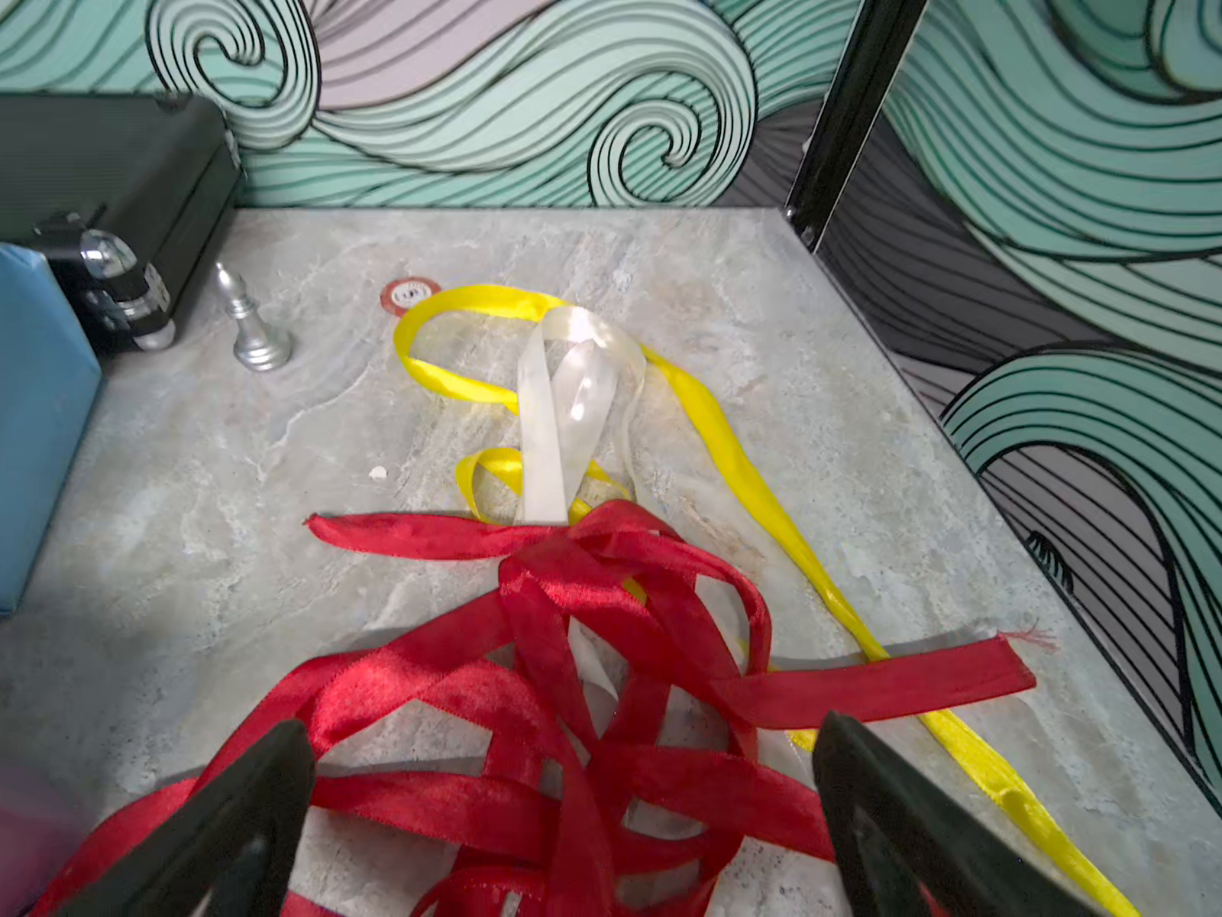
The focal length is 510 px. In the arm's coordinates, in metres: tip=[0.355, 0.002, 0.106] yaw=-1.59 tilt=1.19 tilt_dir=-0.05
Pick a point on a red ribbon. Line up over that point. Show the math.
Red ribbon: pixel (546, 848)
Spot straight below the gripper: (529, 827)
Error right in the image ~ 0.006 m
Error up in the image ~ -0.005 m
Image right, in the arm's axes = (cos(yaw), sin(yaw)) = (cos(-1.59), sin(-1.59)) = (-0.019, -1.000)
Image up, in the arm's axes = (-sin(yaw), cos(yaw)) = (1.000, -0.019)
Move = error right * image right + error up * image up = 0.006 * (-0.019, -1.000) + (-0.005) * (1.000, -0.019) = (-0.005, -0.006) m
Goal = tip + move = (0.355, 0.002) + (-0.005, -0.006) = (0.350, -0.004) m
Length of the move = sqrt((-0.005)**2 + (-0.006)**2) = 0.008 m
Lined up before moving (within 0.02 m)? 0.008 < 0.02, so yes
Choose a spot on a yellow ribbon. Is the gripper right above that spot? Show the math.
Yellow ribbon: pixel (489, 300)
Spot straight below the gripper: (529, 827)
Error right in the image ~ -0.037 m
Error up in the image ~ 0.271 m
Image right, in the arm's axes = (cos(yaw), sin(yaw)) = (cos(-1.59), sin(-1.59)) = (-0.019, -1.000)
Image up, in the arm's axes = (-sin(yaw), cos(yaw)) = (1.000, -0.019)
Move = error right * image right + error up * image up = -0.037 * (-0.019, -1.000) + 0.271 * (1.000, -0.019) = (0.272, 0.032) m
Goal = tip + move = (0.355, 0.002) + (0.272, 0.032) = (0.627, 0.034) m
Length of the move = sqrt(0.272**2 + 0.032**2) = 0.274 m
Lined up (within 0.02 m)? 0.274 >= 0.02, so no
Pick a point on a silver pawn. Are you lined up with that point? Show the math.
Silver pawn: pixel (266, 345)
Spot straight below the gripper: (529, 827)
Error right in the image ~ -0.159 m
Error up in the image ~ 0.209 m
Image right, in the arm's axes = (cos(yaw), sin(yaw)) = (cos(-1.59), sin(-1.59)) = (-0.019, -1.000)
Image up, in the arm's axes = (-sin(yaw), cos(yaw)) = (1.000, -0.019)
Move = error right * image right + error up * image up = -0.159 * (-0.019, -1.000) + 0.209 * (1.000, -0.019) = (0.212, 0.155) m
Goal = tip + move = (0.355, 0.002) + (0.212, 0.155) = (0.567, 0.157) m
Length of the move = sqrt(0.212**2 + 0.155**2) = 0.263 m
Lined up (within 0.02 m)? 0.263 >= 0.02, so no
